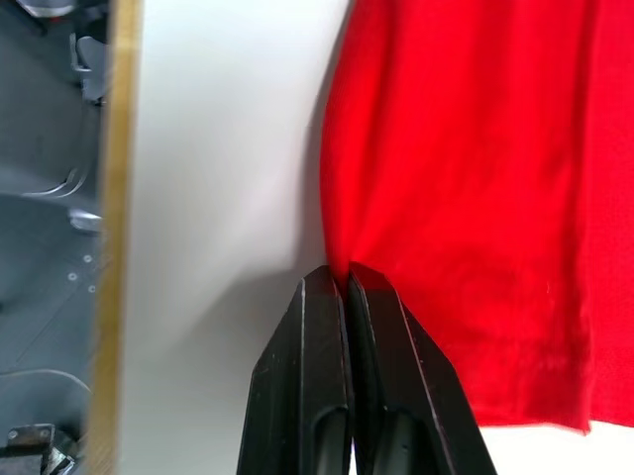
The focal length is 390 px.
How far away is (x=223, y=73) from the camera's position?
0.335 feet

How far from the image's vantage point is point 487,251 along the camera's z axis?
104 millimetres

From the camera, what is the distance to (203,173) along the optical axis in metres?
0.10

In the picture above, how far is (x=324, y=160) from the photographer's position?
9.9cm

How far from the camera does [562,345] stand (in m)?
0.10

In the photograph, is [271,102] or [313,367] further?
[271,102]

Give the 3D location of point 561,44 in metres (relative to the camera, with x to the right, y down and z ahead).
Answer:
(0.073, -0.058, 0.114)

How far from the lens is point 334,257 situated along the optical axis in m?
0.10

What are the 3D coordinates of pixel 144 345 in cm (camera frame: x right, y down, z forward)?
(-4.2, 2.6, 9.2)

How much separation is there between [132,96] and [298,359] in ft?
0.26

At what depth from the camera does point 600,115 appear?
113mm

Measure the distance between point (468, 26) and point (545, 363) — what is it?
0.10 meters

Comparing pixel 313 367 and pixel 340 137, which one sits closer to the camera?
pixel 313 367

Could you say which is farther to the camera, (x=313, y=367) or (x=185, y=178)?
(x=185, y=178)

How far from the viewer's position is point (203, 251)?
0.318ft

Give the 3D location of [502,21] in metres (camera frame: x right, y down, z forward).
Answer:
(0.053, -0.062, 0.109)

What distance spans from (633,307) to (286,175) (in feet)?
0.33

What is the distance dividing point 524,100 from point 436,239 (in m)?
0.05

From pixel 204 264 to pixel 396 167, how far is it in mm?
55

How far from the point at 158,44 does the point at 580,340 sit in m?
0.14

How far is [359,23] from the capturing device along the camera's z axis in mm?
101
